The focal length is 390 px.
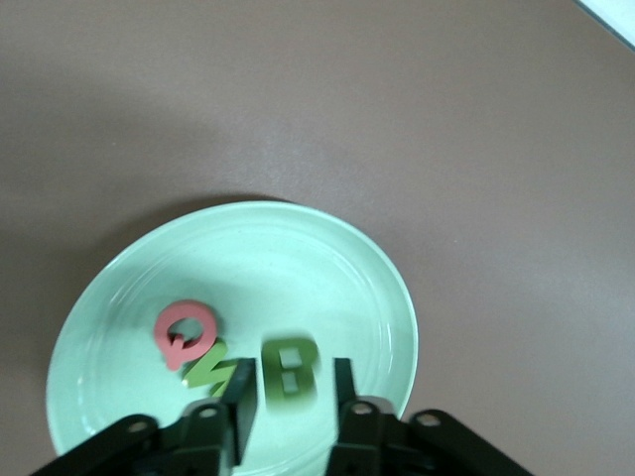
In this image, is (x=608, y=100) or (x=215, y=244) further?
(x=608, y=100)

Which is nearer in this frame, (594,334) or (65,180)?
(65,180)

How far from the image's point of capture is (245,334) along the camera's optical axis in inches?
8.61

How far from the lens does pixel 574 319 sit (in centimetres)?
31.7

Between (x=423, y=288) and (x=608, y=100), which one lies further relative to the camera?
(x=608, y=100)

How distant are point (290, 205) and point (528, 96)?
0.187m

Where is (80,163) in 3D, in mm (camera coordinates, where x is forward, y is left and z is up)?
(181, 114, 36)

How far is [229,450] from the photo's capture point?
112 millimetres

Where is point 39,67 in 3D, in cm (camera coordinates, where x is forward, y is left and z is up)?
(16.9, 12.5, 7.6)

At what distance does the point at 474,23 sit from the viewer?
23.6 centimetres

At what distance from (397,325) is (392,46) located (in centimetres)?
16.6

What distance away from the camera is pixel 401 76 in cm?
22.6

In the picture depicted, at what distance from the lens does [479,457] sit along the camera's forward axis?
0.093 metres

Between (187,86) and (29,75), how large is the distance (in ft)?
0.217

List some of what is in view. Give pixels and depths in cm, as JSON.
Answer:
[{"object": "green plate", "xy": [327, 249], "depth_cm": 21.7}]

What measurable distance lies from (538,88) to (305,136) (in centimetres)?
17.1

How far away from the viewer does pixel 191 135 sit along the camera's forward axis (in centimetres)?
19.5

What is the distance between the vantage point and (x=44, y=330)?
189 millimetres
